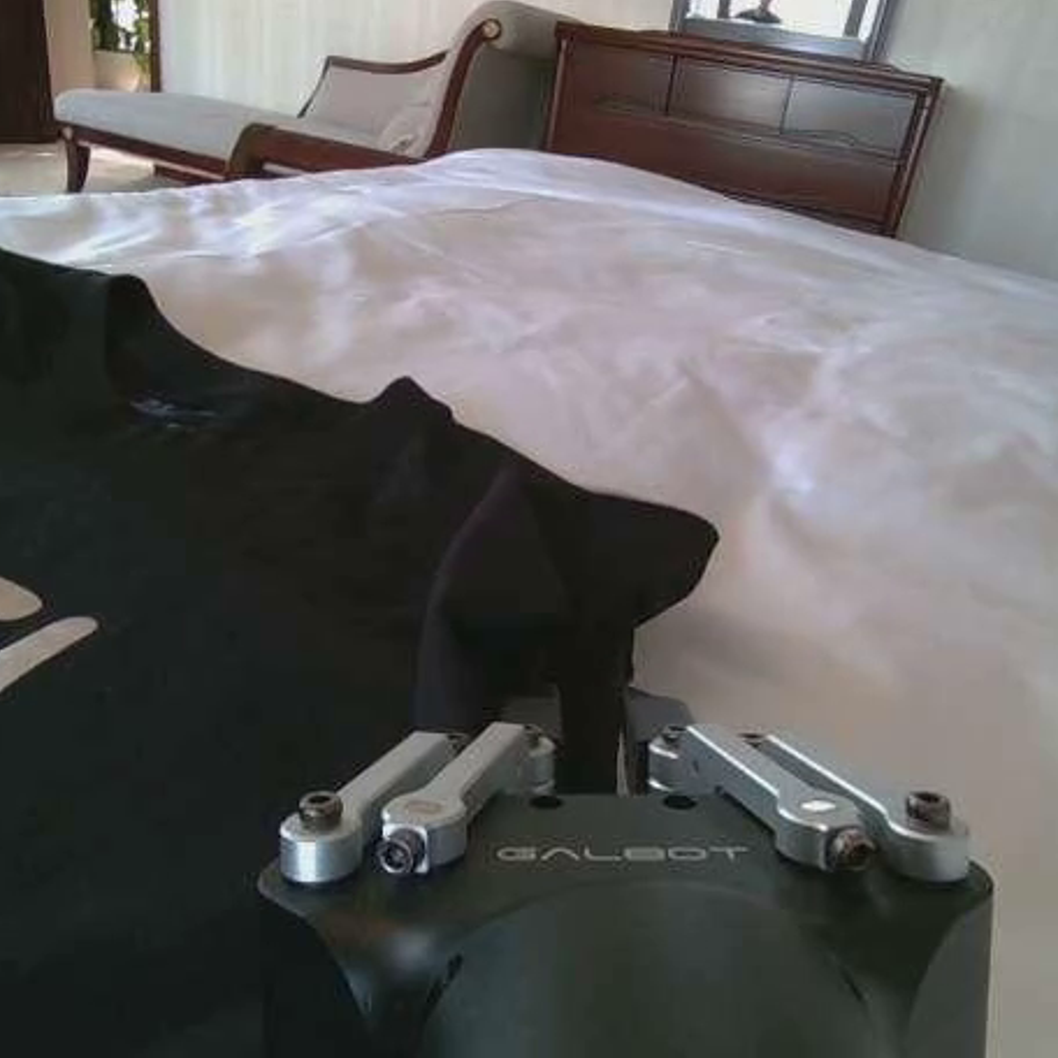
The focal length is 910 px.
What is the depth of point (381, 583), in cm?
31.4
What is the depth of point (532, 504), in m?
0.280
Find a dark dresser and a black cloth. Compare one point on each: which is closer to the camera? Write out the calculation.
Dark dresser: pixel (817, 135), depth ≈ 259.5 cm
Black cloth: pixel (312, 576), depth ≈ 31.1 cm
Comparison: 31.1 < 259.5
Closer to the camera: black cloth
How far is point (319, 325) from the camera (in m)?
0.523
